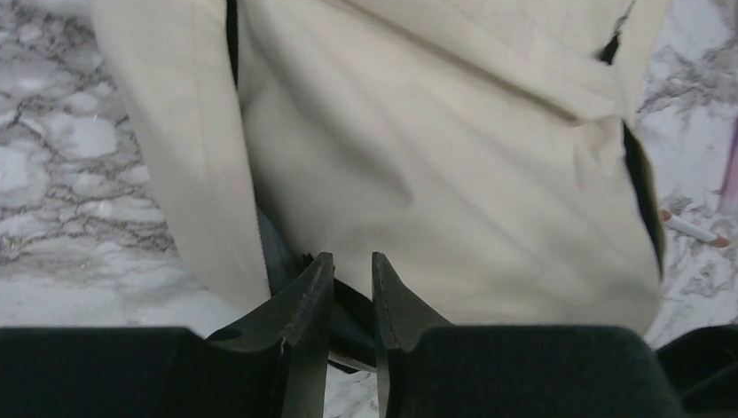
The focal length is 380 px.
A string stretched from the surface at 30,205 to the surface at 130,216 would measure 43 millimetres.
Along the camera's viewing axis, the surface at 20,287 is 187 millimetres out.
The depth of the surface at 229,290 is 193 millimetres.
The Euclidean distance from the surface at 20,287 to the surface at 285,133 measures 150 millimetres.
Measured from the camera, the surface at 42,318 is 190 millimetres away.
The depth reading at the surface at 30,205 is 188 millimetres.
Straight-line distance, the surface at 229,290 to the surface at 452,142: 145 millimetres.
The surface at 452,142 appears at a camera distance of 219 millimetres.
